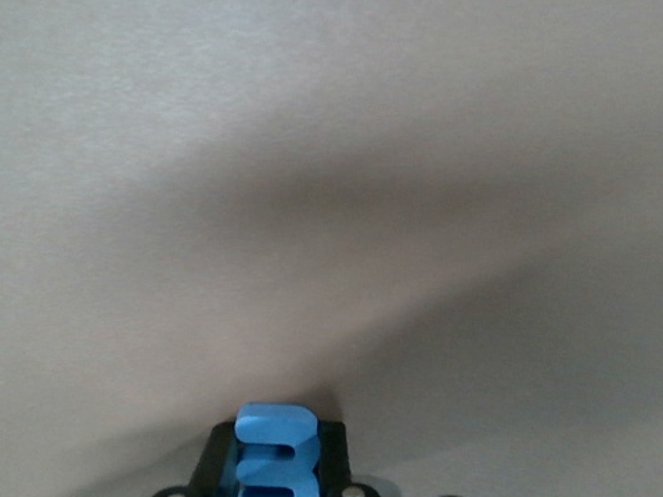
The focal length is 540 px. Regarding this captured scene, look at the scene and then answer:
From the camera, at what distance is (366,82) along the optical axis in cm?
13.7

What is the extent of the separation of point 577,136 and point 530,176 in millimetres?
16

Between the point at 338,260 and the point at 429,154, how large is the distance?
0.04 m

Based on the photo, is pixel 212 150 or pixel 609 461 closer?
pixel 212 150

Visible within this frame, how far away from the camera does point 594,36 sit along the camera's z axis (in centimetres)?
13.8

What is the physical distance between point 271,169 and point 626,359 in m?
0.12

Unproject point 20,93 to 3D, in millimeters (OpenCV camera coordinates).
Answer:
(-79, -40, 133)

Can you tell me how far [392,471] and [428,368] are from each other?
1.35 inches

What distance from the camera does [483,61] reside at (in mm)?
138

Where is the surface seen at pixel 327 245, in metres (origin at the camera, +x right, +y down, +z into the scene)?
(-0.001, -0.001, 0.146)

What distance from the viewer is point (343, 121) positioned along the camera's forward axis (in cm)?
13.9

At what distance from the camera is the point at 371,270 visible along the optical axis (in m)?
0.15

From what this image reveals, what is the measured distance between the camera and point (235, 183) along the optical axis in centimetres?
14.1

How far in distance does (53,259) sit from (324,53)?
90mm

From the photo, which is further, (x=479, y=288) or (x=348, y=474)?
(x=479, y=288)

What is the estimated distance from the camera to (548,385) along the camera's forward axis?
158 millimetres

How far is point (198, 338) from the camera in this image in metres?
0.15

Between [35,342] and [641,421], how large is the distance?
178 millimetres

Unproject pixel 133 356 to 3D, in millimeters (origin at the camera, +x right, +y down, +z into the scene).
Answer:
(-56, 30, 149)

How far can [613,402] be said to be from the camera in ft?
0.53

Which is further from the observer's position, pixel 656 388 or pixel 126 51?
pixel 656 388
